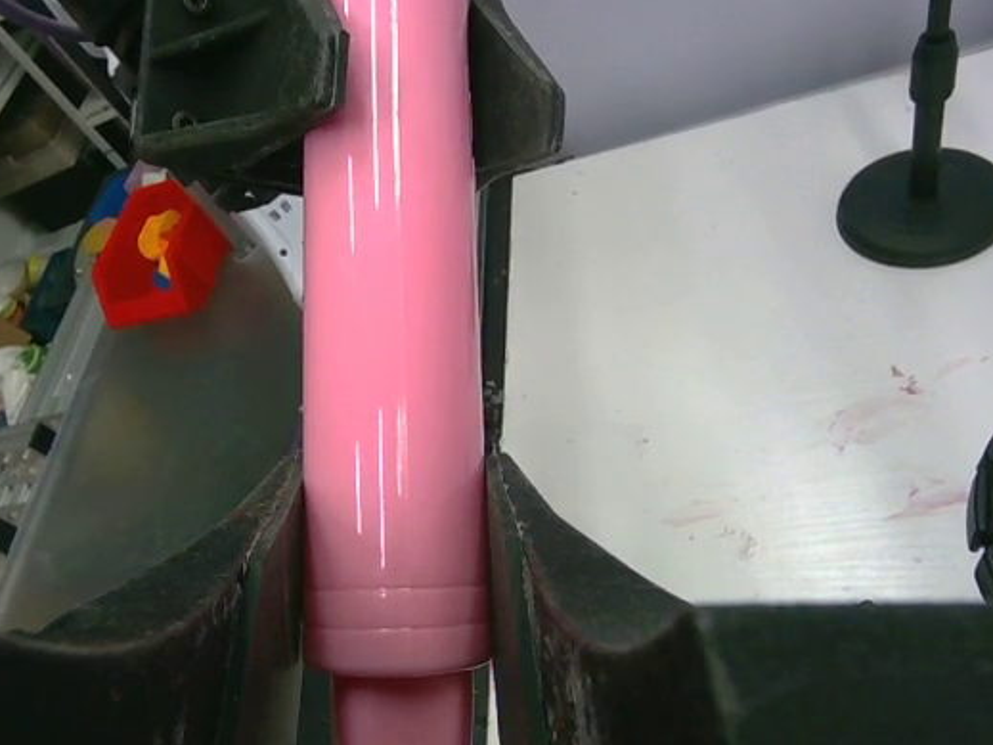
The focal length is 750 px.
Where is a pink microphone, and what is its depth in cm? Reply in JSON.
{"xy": [397, 556], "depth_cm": 11.6}
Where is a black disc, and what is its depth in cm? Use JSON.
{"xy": [898, 230], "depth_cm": 53.6}
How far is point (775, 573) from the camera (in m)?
0.457
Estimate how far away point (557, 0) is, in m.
0.660
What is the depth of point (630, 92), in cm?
72.8
